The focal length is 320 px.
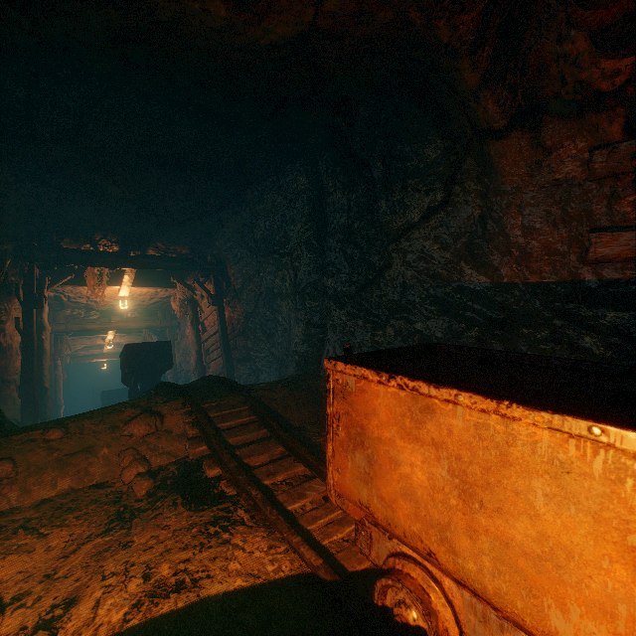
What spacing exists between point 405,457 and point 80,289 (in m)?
12.6

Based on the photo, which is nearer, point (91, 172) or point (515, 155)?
point (515, 155)

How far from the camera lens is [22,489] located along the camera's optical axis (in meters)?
2.77

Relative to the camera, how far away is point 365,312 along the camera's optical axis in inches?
212

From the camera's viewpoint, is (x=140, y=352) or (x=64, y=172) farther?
(x=140, y=352)

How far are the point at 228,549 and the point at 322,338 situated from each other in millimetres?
4222

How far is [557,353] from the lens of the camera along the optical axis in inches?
136

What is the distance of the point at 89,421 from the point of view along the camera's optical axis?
11.4ft

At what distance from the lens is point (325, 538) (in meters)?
2.32

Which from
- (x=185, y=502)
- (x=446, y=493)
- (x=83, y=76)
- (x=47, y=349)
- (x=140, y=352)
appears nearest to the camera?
(x=446, y=493)

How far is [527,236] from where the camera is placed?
11.2 ft

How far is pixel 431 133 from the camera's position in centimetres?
416

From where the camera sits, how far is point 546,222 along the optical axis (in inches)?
129

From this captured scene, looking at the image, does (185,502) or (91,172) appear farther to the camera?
(91,172)

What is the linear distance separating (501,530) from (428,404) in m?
0.42

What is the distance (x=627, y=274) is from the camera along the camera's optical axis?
2.85m

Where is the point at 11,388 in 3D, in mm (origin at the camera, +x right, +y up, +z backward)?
(-7385, -1688, -7660)

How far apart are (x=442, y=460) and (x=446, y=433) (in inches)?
4.1

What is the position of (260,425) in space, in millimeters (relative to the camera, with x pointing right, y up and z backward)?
(-701, -1322, -3900)

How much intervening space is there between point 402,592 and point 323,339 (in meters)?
4.76

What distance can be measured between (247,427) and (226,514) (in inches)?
55.1

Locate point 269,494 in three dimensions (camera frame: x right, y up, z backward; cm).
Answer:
(-43, -157, -282)

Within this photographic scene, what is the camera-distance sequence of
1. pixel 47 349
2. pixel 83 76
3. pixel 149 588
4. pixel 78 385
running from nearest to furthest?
pixel 149 588 → pixel 83 76 → pixel 47 349 → pixel 78 385
